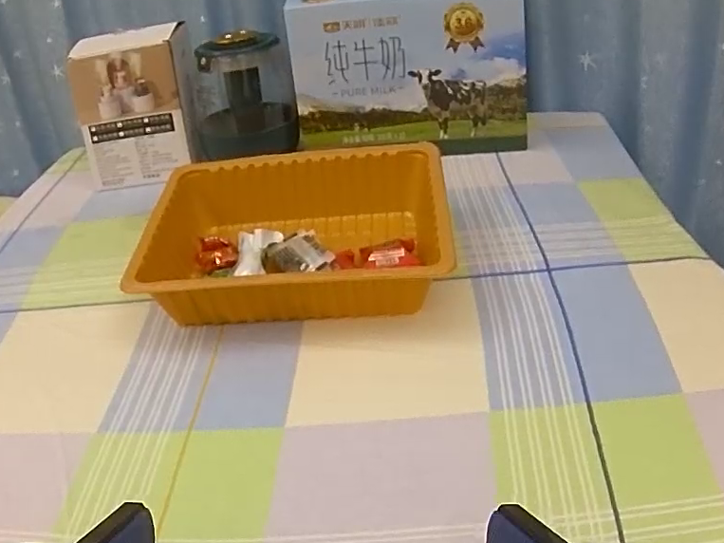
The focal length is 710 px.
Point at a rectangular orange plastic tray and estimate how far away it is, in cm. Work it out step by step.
Pixel: (288, 297)
Endpoints: (135, 248), (453, 225)
Apparent size = sqrt((453 - 135)^2 + (248 - 225)^2) = 319 px
Real size ≈ 27.7 cm
Depth = focal length * real size / apparent size = 710 * 27.7 / 319 = 61.7 cm
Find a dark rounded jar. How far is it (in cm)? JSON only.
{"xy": [245, 107], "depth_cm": 83.5}
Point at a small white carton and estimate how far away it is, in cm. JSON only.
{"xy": [129, 117], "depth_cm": 82.8}
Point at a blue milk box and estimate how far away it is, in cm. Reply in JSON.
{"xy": [407, 68], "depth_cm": 77.9}
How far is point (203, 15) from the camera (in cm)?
107.4
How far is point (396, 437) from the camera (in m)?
0.493
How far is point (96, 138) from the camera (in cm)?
84.4
